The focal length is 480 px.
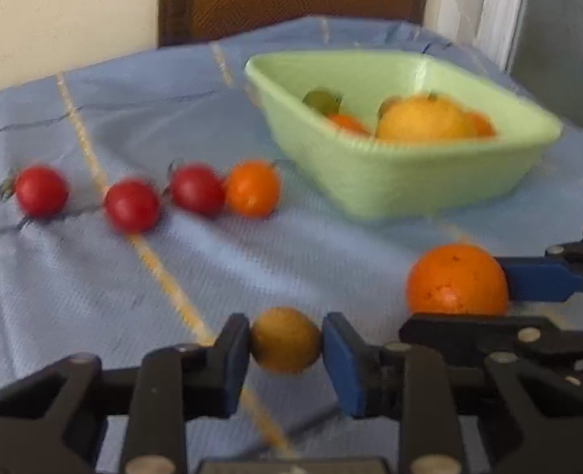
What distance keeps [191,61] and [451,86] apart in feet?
0.813

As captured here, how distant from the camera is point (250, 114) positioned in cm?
37.6

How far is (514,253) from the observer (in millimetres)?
249

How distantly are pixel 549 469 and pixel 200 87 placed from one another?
1.421 feet

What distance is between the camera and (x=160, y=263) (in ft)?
0.711

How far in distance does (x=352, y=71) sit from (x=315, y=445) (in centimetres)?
29.7

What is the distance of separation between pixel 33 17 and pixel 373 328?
42.2 centimetres

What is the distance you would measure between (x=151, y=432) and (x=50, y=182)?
0.200 meters

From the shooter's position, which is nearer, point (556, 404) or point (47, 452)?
point (47, 452)

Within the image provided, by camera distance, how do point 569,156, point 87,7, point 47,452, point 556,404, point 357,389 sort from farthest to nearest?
point 87,7 → point 569,156 → point 357,389 → point 556,404 → point 47,452

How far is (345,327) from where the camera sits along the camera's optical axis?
133 mm

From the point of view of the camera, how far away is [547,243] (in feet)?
0.860

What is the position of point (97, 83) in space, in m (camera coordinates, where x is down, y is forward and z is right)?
(-0.144, 0.414, -0.184)

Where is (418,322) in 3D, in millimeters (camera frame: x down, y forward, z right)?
(30, 161, 44)

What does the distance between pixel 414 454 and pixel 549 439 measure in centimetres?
2.2

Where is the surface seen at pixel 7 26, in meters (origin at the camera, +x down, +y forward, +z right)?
(-0.200, 0.374, -0.275)

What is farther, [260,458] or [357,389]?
[260,458]

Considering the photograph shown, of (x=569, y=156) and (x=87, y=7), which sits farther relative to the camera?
(x=87, y=7)

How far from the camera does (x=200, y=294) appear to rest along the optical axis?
8.01 inches

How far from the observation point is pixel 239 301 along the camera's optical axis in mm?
202

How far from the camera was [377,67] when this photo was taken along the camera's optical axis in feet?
1.221

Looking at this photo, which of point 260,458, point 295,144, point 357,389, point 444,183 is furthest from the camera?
point 295,144

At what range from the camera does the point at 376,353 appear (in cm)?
11.5
